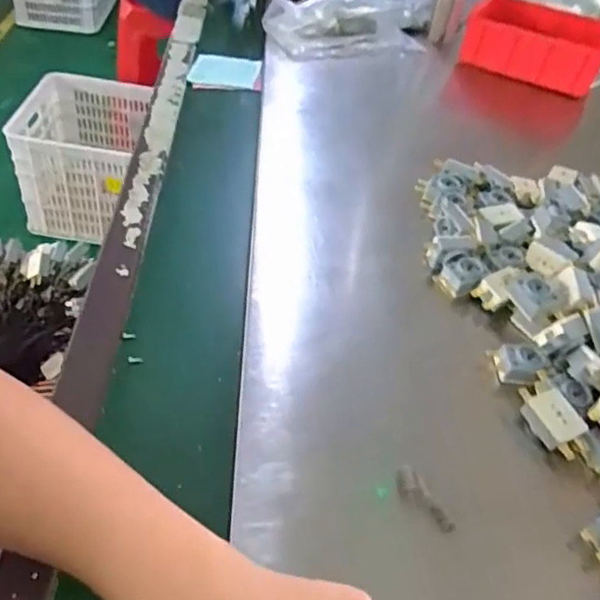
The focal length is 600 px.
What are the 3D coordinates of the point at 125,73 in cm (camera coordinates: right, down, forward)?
(-62.7, -79.8, 220.0)

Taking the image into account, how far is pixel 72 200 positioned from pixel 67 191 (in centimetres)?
2.7

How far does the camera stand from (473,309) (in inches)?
21.80

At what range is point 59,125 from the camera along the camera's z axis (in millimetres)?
1870

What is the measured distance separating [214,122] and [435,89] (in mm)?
391

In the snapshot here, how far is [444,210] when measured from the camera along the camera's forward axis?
2.034 feet

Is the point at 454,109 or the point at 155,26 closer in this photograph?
the point at 454,109

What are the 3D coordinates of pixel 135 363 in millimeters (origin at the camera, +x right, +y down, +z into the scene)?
(-132, 51, 475)

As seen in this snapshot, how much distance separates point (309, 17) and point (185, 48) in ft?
0.613

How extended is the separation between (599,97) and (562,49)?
1.300 ft

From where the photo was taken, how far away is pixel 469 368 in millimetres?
532

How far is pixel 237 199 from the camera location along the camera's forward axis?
0.647 m

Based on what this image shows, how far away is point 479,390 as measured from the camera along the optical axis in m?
0.512

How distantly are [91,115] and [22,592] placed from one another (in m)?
1.827

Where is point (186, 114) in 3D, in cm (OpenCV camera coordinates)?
(-14.9, -23.9, 80.4)

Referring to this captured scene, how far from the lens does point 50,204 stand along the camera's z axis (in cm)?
172.8

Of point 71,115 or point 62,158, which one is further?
point 71,115

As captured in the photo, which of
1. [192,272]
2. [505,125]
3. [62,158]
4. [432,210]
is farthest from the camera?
[62,158]

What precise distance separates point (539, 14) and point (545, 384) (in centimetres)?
74.5

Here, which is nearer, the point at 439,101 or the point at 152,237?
the point at 152,237

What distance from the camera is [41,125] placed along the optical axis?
176.9 centimetres

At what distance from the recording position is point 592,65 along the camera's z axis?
899 mm

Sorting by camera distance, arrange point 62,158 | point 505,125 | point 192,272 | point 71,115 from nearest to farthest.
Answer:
1. point 192,272
2. point 505,125
3. point 62,158
4. point 71,115
